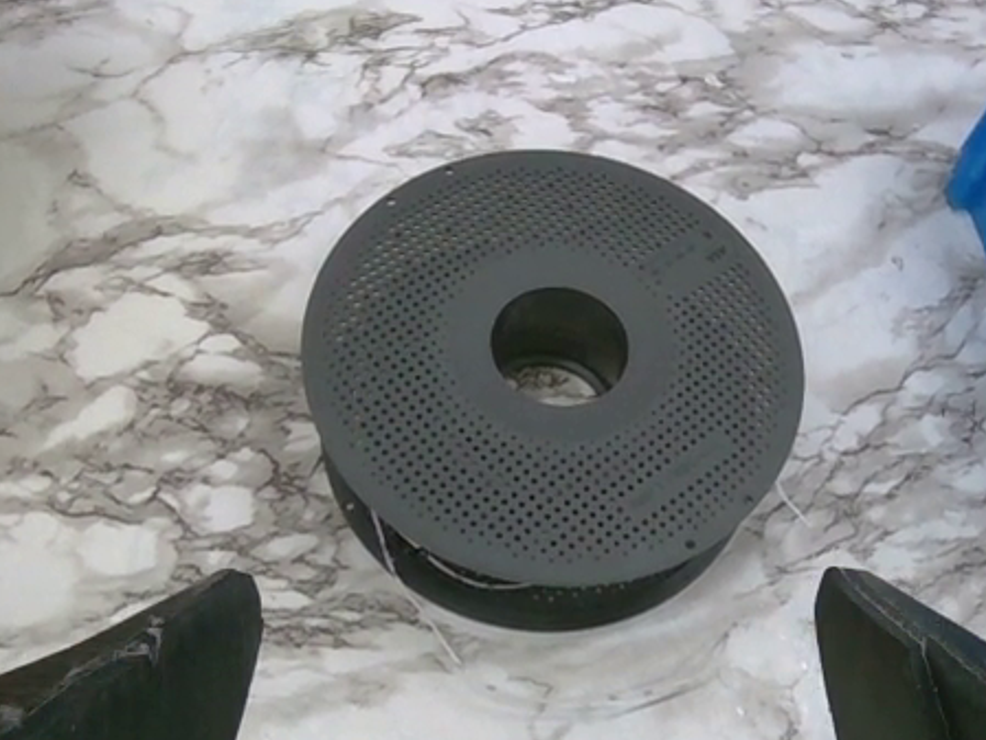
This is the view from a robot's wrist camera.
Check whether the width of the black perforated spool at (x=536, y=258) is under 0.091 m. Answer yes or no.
no
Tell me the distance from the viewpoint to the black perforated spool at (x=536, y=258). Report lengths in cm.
about 39.2 cm
